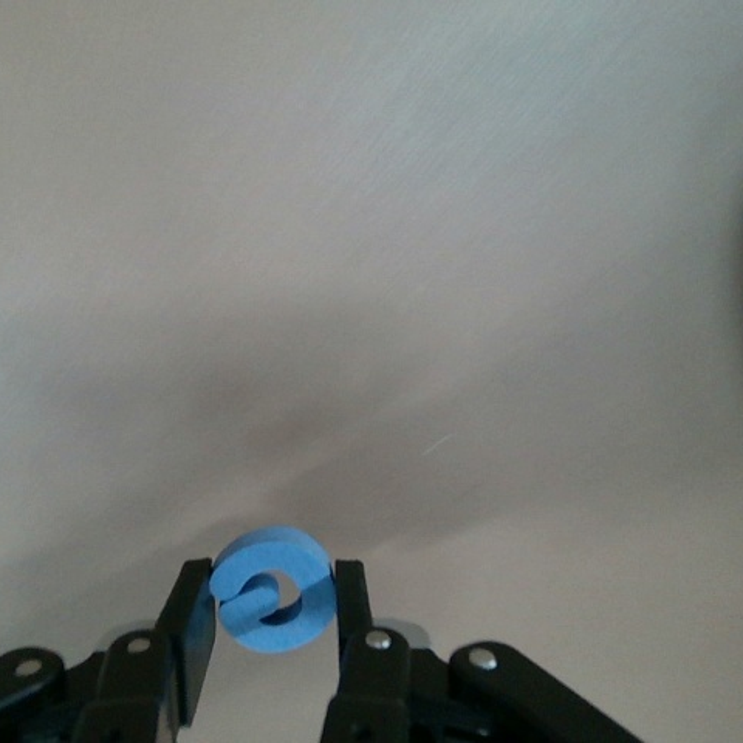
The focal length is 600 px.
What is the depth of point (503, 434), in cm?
18.3
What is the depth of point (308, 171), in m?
0.167
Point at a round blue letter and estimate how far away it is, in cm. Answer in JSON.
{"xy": [262, 554], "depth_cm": 14.9}
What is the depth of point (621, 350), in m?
0.179
